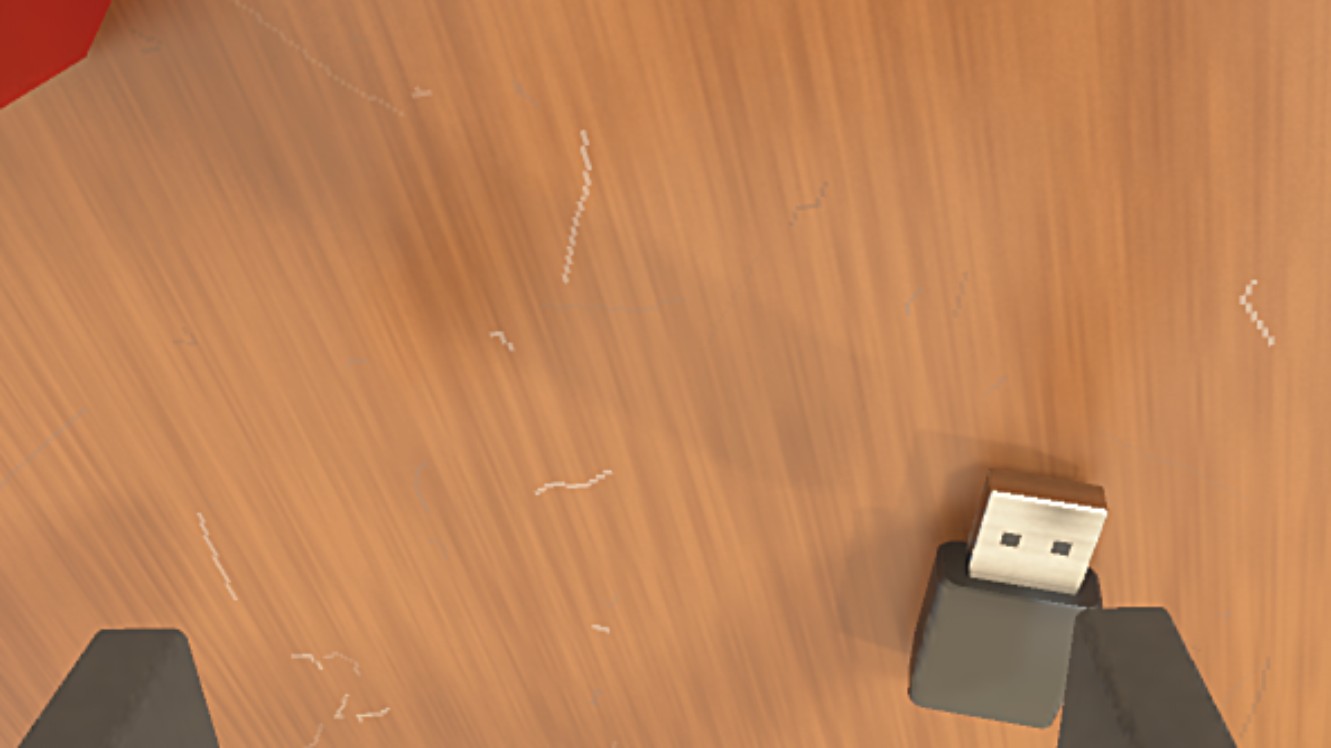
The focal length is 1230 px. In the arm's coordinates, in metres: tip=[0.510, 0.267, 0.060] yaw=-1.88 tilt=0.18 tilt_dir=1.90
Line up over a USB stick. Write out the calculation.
USB stick: pixel (1009, 601)
Spot straight below the gripper: (684, 497)
Gap right in the picture: about 0.036 m
Gap up in the picture: about -0.004 m
Picture right, in the arm's axes = (cos(yaw), sin(yaw)) = (cos(-1.88), sin(-1.88)) = (-0.304, -0.953)
Picture up, in the arm's axes = (-sin(yaw), cos(yaw)) = (0.953, -0.304)
Move = gap right * picture right + gap up * picture up = 0.036 * (-0.304, -0.953) + (-0.004) * (0.953, -0.304) = (-0.015, -0.033) m
Target = tip + move = (0.510, 0.267) + (-0.015, -0.033) = (0.495, 0.234) m
Length of the move = sqrt((-0.015)^2 + (-0.033)^2) = 0.036 m
Lined up before the move (within 0.02 m)? 0.036 >= 0.02, so no
